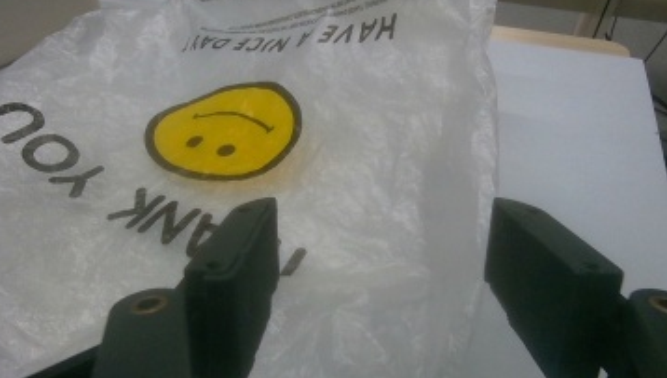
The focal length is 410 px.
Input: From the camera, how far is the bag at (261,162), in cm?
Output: 26.3
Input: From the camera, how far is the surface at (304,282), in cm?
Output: 19.8
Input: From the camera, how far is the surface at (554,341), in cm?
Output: 7.3
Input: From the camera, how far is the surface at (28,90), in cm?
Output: 35.5
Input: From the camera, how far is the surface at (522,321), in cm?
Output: 8.4
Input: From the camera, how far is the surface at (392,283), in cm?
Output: 19.5
